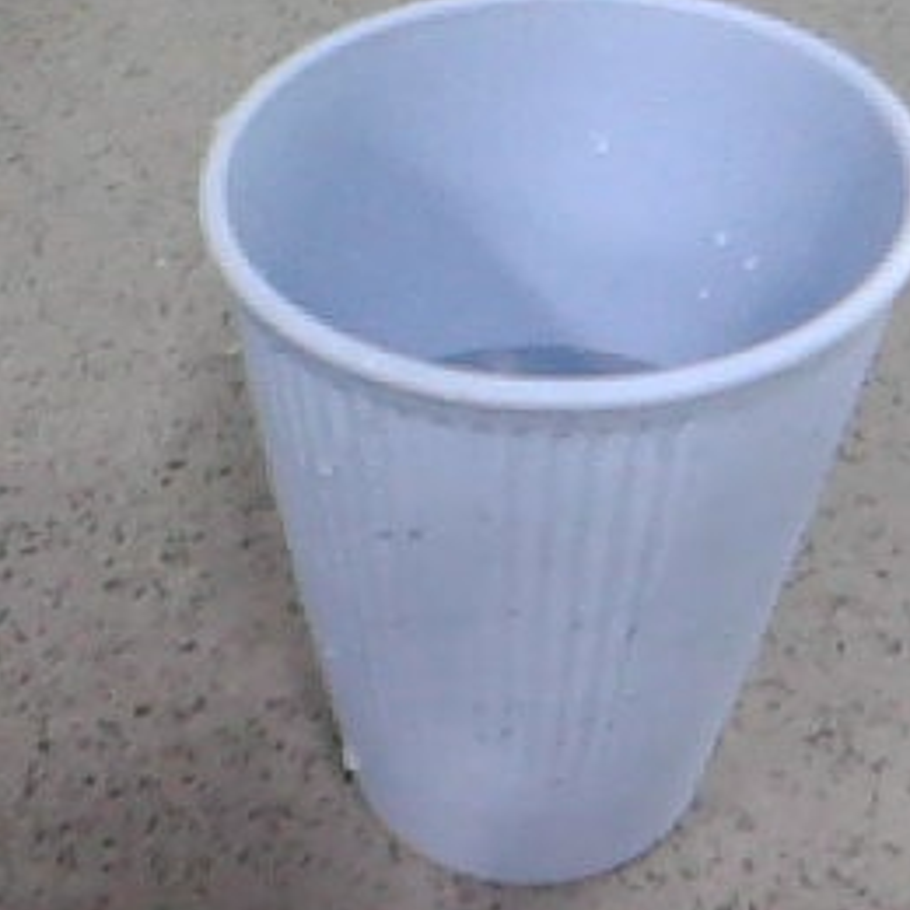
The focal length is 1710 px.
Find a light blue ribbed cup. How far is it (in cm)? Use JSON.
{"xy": [568, 250], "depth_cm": 24.2}
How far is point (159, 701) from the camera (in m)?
0.28
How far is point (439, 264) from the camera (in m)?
0.24
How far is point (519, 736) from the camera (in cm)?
21.9
